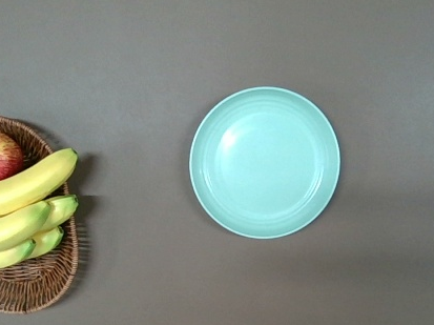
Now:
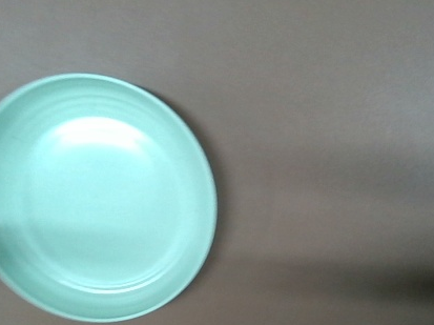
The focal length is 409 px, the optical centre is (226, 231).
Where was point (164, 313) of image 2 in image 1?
[303, 235]
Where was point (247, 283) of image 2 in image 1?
[355, 210]
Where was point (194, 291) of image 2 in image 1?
[322, 218]
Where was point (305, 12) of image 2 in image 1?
[383, 41]
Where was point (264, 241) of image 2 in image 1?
[365, 181]
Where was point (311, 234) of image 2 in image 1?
[394, 174]
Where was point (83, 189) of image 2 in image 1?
[253, 157]
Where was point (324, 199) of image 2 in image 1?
[401, 152]
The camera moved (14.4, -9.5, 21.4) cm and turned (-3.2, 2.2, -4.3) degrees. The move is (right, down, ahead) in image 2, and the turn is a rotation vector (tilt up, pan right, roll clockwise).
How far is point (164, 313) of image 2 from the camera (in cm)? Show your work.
Match in image 1: (303, 235)
Lens distortion: small
Corrected for the turn = (303, 235) rotated by (3.2, -2.2, 4.3) degrees = (287, 217)
Disparity in x = 287 - 164 = 123 px
Pixels from centre = 287 - 226 = 61 px
Depth = (focal length * move right - pixels from centre * move ahead) / disparity = (409 * 14.4 - 61 * 21.4) / 123 = (5889.6 - 1305.4) / 123 = 4584.2 / 123 = 37.3 cm
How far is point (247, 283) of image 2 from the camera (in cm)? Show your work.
Match in image 1: (355, 210)
Lens distortion: small
Corrected for the turn = (355, 210) rotated by (3.2, -2.2, 4.3) degrees = (340, 196)
Disparity in x = 340 - 247 = 93 px
Pixels from centre = 340 - 226 = 114 px
Depth = (focal length * move right - pixels from centre * move ahead) / disparity = (409 * 14.4 - 114 * 21.4) / 93 = (5889.6 - 2439.6) / 93 = 3450 / 93 = 37.1 cm
